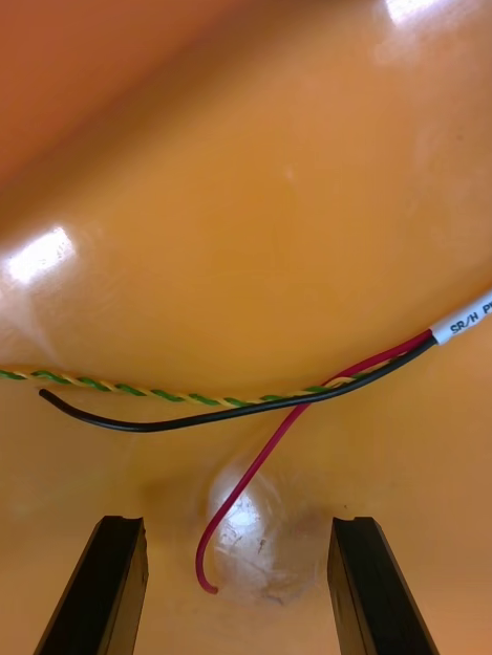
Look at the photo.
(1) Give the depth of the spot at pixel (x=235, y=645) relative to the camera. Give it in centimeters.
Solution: 12.7
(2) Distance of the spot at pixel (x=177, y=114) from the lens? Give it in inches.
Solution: 3.2
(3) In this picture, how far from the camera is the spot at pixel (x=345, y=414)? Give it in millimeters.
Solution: 102
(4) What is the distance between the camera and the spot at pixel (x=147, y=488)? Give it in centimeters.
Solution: 10.8
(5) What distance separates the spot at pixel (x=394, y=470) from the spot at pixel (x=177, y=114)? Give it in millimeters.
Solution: 99
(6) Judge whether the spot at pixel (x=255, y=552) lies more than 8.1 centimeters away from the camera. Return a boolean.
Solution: true
